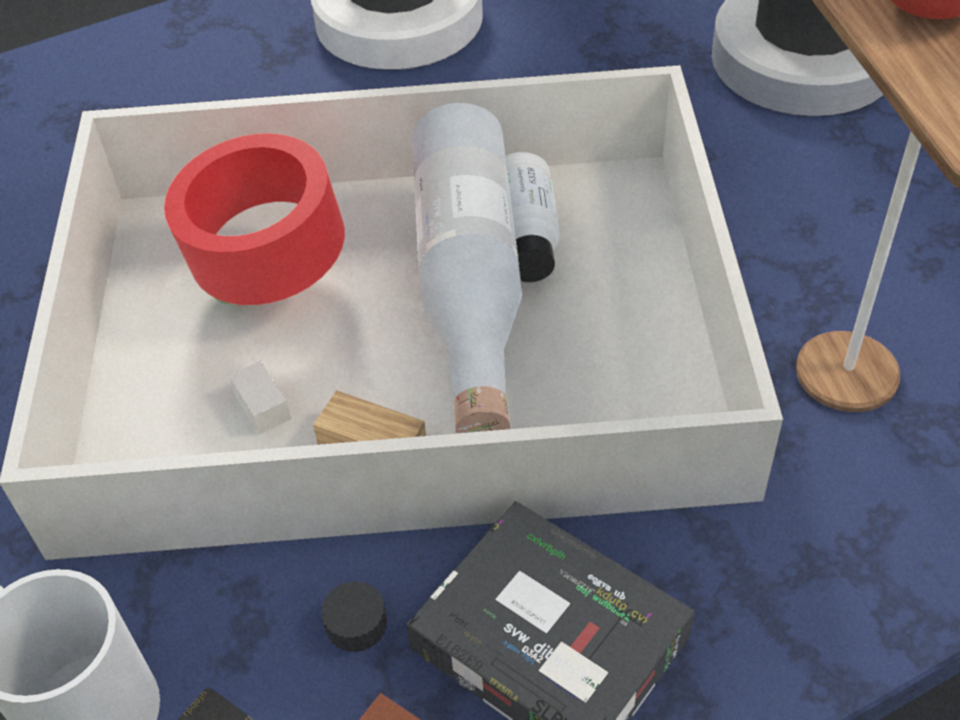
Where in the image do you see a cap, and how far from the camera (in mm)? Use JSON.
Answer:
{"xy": [354, 616], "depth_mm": 628}

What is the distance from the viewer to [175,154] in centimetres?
83.7

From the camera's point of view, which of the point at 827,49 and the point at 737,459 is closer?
the point at 737,459

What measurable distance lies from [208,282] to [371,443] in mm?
182

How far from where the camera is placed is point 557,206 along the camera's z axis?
2.757ft

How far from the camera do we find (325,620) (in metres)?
0.627

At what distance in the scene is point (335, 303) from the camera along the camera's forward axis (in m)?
0.790

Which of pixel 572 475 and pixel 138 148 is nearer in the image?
pixel 572 475

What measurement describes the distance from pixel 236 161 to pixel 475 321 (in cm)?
20.0

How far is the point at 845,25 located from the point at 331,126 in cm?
38.1

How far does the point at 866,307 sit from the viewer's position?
27.08 inches

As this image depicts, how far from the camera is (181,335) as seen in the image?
0.777 meters

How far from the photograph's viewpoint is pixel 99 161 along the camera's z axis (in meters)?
0.817

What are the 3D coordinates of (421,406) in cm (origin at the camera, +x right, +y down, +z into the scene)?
(-3.5, 2.8, 73.2)

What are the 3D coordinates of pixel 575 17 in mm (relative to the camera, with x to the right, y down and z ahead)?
(77, -277, 988)

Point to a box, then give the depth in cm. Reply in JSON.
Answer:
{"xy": [549, 625], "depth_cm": 60.7}

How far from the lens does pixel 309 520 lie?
665mm

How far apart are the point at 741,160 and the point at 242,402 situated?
0.393m

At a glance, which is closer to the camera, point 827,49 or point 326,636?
point 326,636
